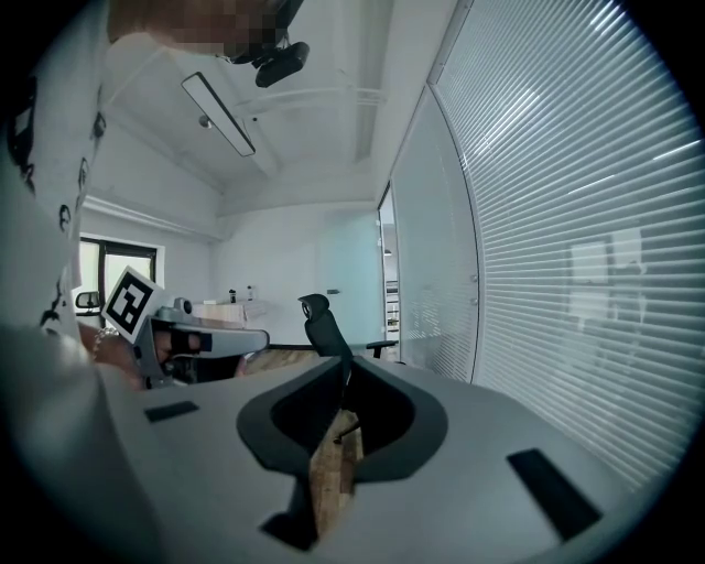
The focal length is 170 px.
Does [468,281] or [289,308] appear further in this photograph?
[289,308]

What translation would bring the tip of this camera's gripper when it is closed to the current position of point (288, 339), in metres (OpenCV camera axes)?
(-1.135, 1.057, 2.612)

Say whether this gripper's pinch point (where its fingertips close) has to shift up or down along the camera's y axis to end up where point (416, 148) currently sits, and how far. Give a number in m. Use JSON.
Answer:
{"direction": "up", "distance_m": 1.024}

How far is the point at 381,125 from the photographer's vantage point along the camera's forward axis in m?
1.688

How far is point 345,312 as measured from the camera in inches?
107.35

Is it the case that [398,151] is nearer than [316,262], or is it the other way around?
[398,151]

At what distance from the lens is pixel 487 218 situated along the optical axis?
52.4 centimetres

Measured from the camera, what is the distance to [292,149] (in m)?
2.394

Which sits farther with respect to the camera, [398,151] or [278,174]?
[278,174]

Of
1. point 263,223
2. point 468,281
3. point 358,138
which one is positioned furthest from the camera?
point 263,223

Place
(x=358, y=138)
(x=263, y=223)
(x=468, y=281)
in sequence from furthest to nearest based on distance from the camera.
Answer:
(x=263, y=223) → (x=358, y=138) → (x=468, y=281)

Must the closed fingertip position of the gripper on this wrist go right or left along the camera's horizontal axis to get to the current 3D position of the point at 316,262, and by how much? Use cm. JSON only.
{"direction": "left", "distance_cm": 59.6}

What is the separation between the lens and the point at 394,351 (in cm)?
260.5

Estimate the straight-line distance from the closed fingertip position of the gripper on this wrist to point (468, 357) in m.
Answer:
0.840

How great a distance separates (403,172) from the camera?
53.34 inches

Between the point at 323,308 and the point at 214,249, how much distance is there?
3.048 m

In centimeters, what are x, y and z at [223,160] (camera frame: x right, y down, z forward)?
(-230.1, -208.2, 211.5)

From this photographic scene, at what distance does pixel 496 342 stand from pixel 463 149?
2.781ft

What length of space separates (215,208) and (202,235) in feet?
3.025

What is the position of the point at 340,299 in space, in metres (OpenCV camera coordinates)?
(-0.194, 0.364, 2.729)

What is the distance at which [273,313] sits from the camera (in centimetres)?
272.1

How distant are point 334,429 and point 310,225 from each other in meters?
2.796

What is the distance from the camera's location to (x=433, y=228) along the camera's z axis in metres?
0.972

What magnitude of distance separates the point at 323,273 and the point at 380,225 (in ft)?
4.214

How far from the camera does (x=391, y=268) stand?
2.812 m

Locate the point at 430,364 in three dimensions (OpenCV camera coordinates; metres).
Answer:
(0.552, 0.619, 1.036)

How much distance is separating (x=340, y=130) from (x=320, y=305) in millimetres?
2559
